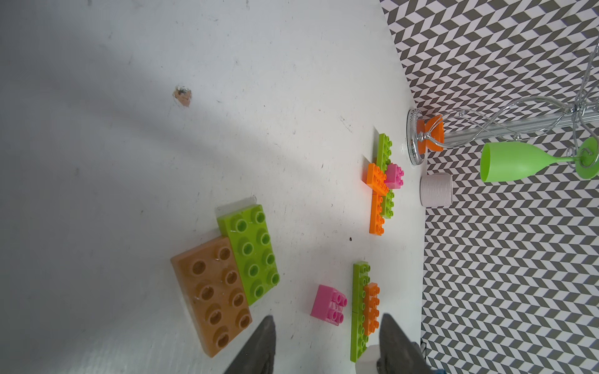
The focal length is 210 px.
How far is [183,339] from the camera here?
0.129 meters

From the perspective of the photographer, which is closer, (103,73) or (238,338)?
(103,73)

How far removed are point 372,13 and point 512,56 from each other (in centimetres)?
36.0

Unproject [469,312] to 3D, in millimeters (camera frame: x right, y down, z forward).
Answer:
(504, 346, 683)

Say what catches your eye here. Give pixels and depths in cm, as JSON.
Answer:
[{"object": "orange brick", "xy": [371, 308], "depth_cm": 30.4}, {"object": "brown studded plate", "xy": [212, 291], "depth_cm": 13.0}, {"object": "lime green plate", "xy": [254, 252], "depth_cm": 15.8}, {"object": "long lime green strip", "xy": [357, 285], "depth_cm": 29.8}]

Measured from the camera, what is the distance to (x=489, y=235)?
0.680m

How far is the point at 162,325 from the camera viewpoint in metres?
0.119

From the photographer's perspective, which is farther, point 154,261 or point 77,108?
point 154,261

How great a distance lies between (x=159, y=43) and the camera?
119 mm

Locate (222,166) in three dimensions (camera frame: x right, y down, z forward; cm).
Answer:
(-6.5, -2.1, 14.9)

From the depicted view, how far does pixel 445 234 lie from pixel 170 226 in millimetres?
845

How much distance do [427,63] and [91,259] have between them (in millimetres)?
678

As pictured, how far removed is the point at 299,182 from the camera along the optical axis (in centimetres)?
21.5

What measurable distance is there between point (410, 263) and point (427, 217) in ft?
0.912

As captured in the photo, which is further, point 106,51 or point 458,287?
point 458,287

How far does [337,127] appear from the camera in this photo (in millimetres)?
277

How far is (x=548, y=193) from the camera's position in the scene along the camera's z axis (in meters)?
0.614

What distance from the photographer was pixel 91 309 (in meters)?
0.097
